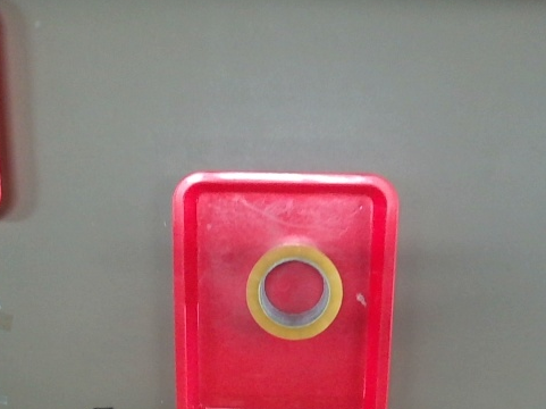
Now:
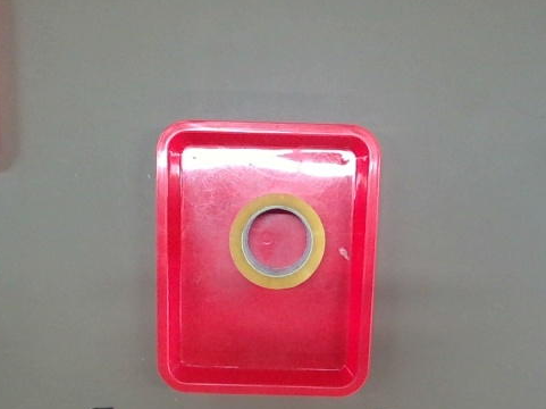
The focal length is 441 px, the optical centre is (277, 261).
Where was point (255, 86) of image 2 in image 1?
[271, 134]
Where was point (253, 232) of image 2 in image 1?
[270, 283]
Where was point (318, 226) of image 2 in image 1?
[335, 276]
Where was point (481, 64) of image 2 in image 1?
[502, 108]
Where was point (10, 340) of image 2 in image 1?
[32, 383]
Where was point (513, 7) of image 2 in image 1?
[536, 49]
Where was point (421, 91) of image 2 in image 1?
[440, 136]
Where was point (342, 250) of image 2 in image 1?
[359, 296]
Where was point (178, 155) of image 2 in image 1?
[194, 204]
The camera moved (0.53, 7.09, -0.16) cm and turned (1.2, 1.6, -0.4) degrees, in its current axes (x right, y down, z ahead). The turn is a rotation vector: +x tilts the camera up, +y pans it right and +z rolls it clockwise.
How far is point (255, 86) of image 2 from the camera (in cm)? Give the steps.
Same point in image 1: (271, 134)
Lens distortion: small
Without the rotation = (271, 134) rotated by (-1.2, -1.6, 0.4) degrees = (260, 144)
Parallax in y = 144 - 86 = 58 px
Pixels from centre = 144 - 261 = -117 px
Depth = (focal length · move down - pixels from centre · move ahead) / parallax = (441 · 7.09 - (-117) · (-0.16)) / 58 = (3126.69 - 18.72) / 58 = 3107.97 / 58 = 53.6 cm
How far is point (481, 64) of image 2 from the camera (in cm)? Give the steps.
Same point in image 1: (502, 108)
Lens distortion: small
Without the rotation = (502, 108) rotated by (-1.2, -1.6, 0.4) degrees = (486, 122)
Parallax in y = 122 - 64 = 58 px
Pixels from centre = 122 - 261 = -139 px
Depth = (focal length · move down - pixels from centre · move ahead) / parallax = (441 · 7.09 - (-139) · (-0.16)) / 58 = (3126.69 - 22.24) / 58 = 3104.45 / 58 = 53.5 cm
